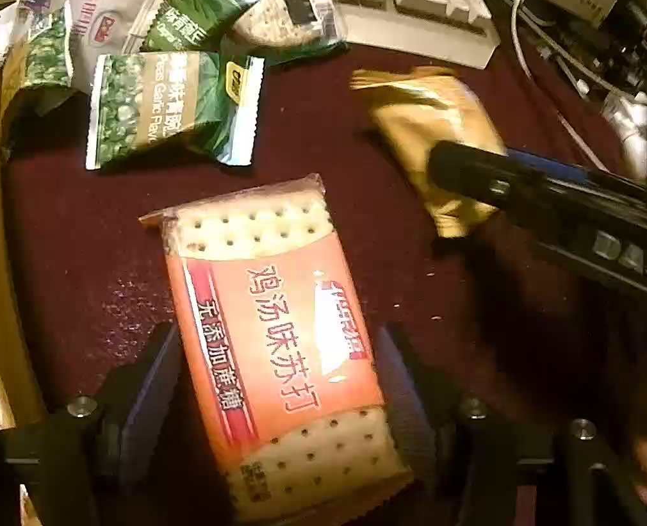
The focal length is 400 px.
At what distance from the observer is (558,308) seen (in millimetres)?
166

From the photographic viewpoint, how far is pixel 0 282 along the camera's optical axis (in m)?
0.093

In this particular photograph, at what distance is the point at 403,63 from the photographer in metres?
0.202

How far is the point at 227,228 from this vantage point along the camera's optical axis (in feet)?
0.395

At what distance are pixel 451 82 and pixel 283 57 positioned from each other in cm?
8.0

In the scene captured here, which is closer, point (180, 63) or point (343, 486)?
point (343, 486)

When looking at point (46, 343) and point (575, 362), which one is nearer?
point (46, 343)

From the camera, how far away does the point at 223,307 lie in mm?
112

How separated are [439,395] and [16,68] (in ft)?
0.609

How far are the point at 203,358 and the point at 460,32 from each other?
0.251 meters

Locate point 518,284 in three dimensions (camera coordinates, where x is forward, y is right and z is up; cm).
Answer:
(16.5, 9.0, -1.1)

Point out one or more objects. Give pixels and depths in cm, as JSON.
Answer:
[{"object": "orange cracker pack", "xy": [281, 361], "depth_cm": 10.9}]

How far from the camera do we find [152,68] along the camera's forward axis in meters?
0.134

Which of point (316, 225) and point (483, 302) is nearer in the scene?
point (316, 225)

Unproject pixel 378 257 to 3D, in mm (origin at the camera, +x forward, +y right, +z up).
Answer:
(154, 21, 2)

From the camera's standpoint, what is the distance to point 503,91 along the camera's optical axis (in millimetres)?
216

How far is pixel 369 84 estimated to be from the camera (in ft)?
0.493

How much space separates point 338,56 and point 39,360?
0.200 meters
